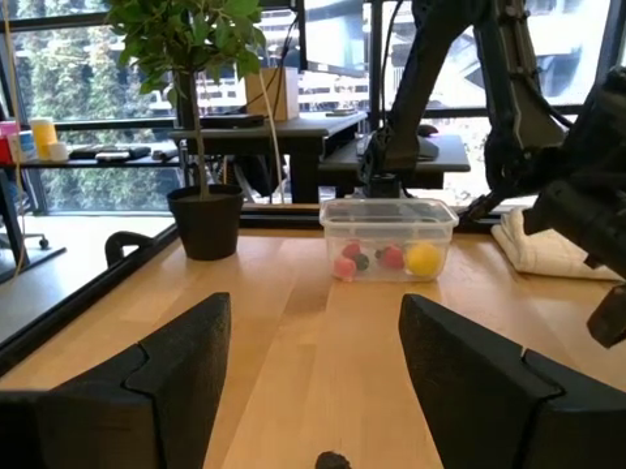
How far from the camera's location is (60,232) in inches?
118.28

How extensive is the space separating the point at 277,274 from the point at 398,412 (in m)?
0.29

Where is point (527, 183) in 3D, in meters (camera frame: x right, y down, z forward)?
(0.213, -0.051, 0.436)

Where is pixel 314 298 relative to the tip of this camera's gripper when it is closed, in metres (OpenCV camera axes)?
(0.000, 0.059, 0.409)

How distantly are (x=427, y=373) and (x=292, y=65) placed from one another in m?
1.20

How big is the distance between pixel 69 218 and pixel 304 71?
3.13 m

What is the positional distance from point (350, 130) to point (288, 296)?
3.154 ft

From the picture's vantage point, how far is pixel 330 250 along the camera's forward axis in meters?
0.55

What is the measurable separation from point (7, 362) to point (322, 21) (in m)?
0.90

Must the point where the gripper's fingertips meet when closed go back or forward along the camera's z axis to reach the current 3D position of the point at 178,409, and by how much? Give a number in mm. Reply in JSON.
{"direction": "back", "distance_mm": 43}

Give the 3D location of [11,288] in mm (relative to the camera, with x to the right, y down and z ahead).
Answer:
(-1637, 294, 2149)

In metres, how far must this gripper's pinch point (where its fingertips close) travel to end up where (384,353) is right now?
0.32

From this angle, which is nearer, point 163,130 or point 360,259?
point 360,259

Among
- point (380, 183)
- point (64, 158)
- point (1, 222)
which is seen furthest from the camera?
point (1, 222)

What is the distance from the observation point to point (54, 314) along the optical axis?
0.45 m

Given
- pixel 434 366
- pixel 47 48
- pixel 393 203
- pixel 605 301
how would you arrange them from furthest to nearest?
pixel 47 48 > pixel 393 203 > pixel 605 301 > pixel 434 366

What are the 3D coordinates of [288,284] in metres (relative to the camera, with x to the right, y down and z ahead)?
(-0.033, 0.066, 0.555)

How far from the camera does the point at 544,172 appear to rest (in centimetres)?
42.5

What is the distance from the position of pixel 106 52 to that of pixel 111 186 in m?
0.98

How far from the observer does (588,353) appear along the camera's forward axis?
0.41 meters

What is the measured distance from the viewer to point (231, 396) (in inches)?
13.79

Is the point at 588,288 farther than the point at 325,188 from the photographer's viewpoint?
No

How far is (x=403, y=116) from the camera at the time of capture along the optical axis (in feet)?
2.15

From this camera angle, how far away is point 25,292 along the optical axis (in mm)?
2098

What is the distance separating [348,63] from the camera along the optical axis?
1.12m

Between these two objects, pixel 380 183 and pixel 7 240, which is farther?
pixel 7 240

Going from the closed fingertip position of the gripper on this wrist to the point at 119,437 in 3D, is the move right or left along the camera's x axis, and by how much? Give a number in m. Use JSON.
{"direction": "left", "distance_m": 0.024}
